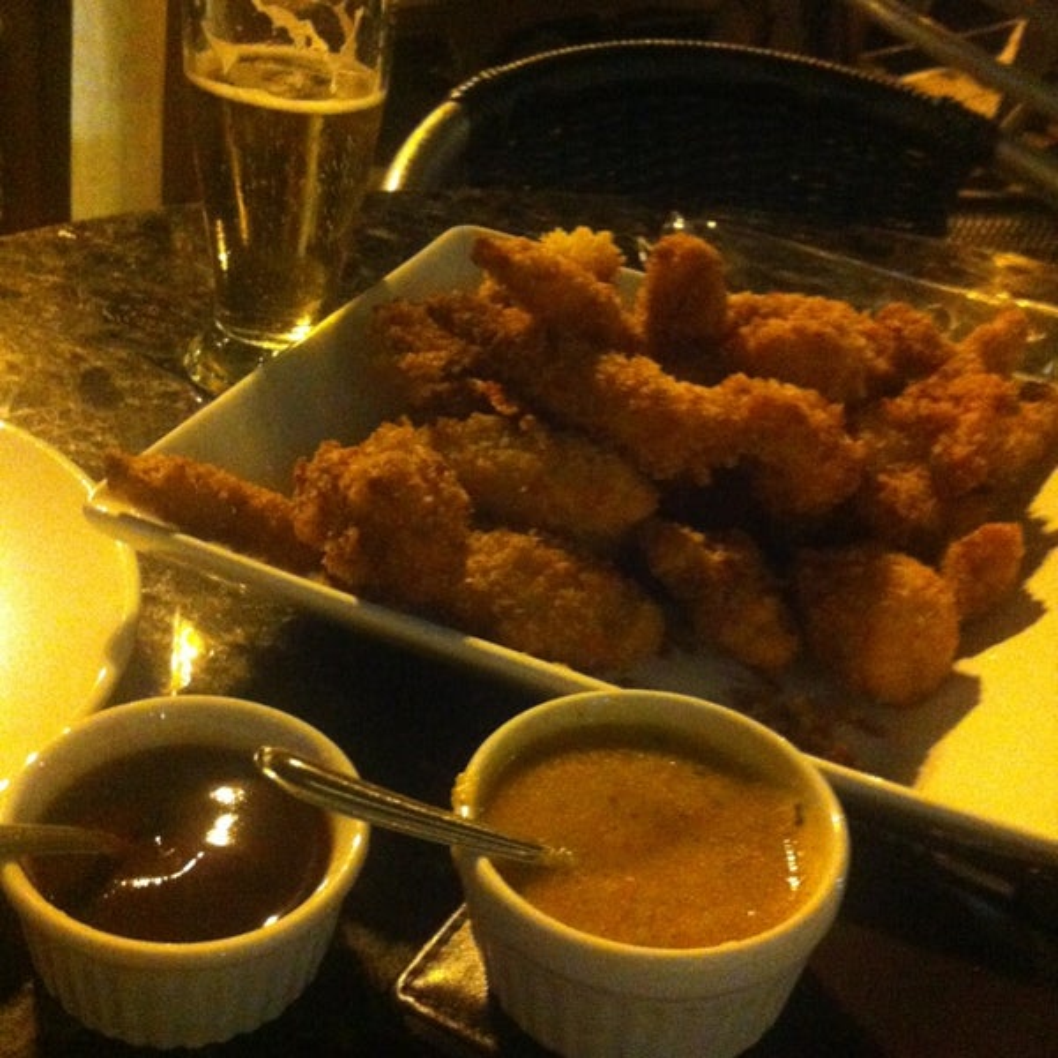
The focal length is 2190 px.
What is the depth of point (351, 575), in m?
0.60
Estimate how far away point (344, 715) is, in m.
0.60
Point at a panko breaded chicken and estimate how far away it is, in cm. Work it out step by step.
Position in the image: (686, 420)
Opposite edges: (482, 357), (859, 473)
Span in pixels = √((859 − 482)² + (473 − 357)²) = 394 px
Physical span ≈ 11.6 cm
Distance = focal length × physical span ÷ span in pixels = 2190 × 11.6 ÷ 394 = 64.5 cm
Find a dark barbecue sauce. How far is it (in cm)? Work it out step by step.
Position in the image: (186, 845)
Opposite edges: (30, 863), (330, 841)
Span in pixels = √((330 − 30)² + (863 − 841)²) = 301 px
Physical span ≈ 7.0 cm
Distance = focal length × physical span ÷ span in pixels = 2190 × 7.0 ÷ 301 = 50.9 cm
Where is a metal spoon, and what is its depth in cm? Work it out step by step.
Position in the image: (392, 810)
Opposite edges: (254, 760), (565, 859)
Span in pixels = √((565 − 254)² + (859 − 760)²) = 326 px
Physical span ≈ 7.5 cm
Distance = focal length × physical span ÷ span in pixels = 2190 × 7.5 ÷ 326 = 50.4 cm
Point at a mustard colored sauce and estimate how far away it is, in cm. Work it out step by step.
Position in the image: (655, 841)
Opposite edges: (485, 806), (806, 877)
Span in pixels = √((806 − 485)² + (877 − 806)²) = 329 px
Physical span ≈ 7.8 cm
Distance = focal length × physical span ÷ span in pixels = 2190 × 7.8 ÷ 329 = 51.9 cm
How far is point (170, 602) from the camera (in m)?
0.65
